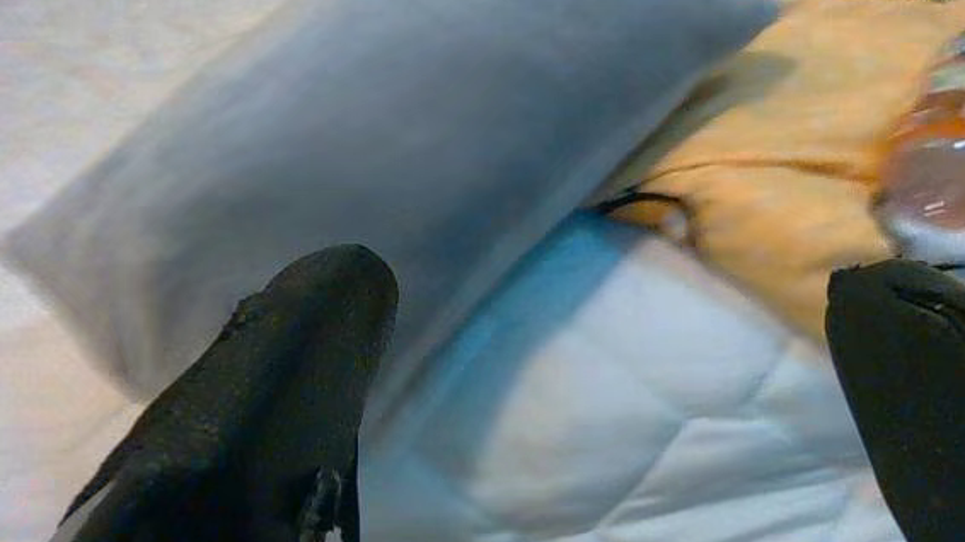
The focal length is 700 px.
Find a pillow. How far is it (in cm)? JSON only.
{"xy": [427, 109], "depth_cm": 31.7}
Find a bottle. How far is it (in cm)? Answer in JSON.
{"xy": [941, 155], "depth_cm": 34.2}
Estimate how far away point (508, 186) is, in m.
0.337
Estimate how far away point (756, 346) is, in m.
0.372
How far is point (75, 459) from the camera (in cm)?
38.2
